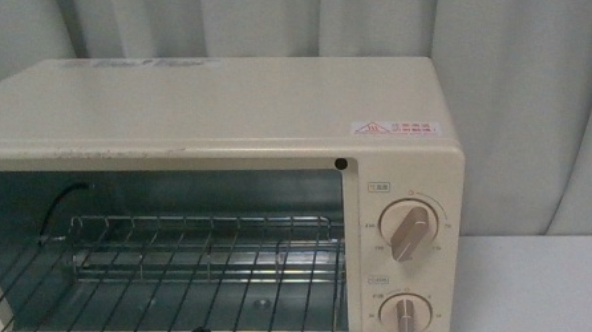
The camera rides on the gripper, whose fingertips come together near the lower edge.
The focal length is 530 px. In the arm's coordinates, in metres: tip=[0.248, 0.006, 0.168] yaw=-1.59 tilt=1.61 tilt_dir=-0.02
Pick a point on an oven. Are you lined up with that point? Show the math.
Oven: at (267, 202)
Where the gripper would land, going straight down: below the image
Offset right in the image ~ -0.105 m
Offset up in the image ~ 0.372 m
Image right, in the arm's axes = (cos(yaw), sin(yaw)) = (cos(-1.59), sin(-1.59)) = (-0.019, -1.000)
Image up, in the arm's axes = (-sin(yaw), cos(yaw)) = (1.000, -0.019)
Move = offset right * image right + offset up * image up = -0.105 * (-0.019, -1.000) + 0.372 * (1.000, -0.019) = (0.374, 0.098) m
Goal = tip + move = (0.248, 0.006) + (0.374, 0.098) = (0.622, 0.104) m
Length of the move = sqrt(0.374**2 + 0.098**2) = 0.387 m
Lined up (within 0.02 m)? 0.387 >= 0.02, so no
